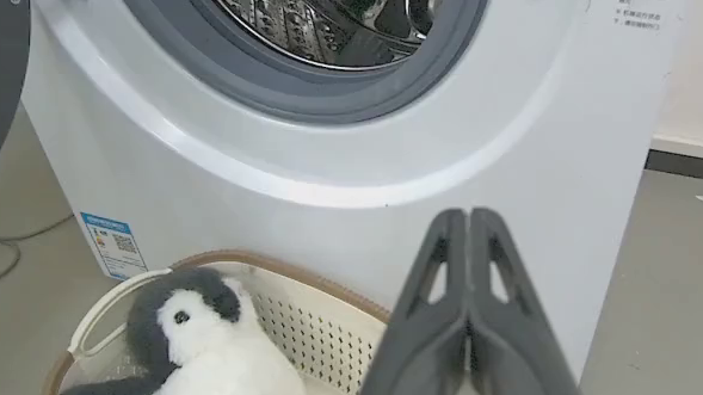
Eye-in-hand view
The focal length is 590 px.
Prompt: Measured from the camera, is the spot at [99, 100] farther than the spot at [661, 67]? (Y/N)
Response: Y

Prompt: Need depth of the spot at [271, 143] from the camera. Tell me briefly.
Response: 574 millimetres or so.

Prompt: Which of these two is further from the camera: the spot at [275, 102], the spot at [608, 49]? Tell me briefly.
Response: Looks like the spot at [275, 102].

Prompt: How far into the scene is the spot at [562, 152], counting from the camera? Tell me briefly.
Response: Maybe 429 millimetres.

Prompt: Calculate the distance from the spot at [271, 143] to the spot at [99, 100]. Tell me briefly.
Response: 173 millimetres

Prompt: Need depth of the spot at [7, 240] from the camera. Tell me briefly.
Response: 955 millimetres from the camera.

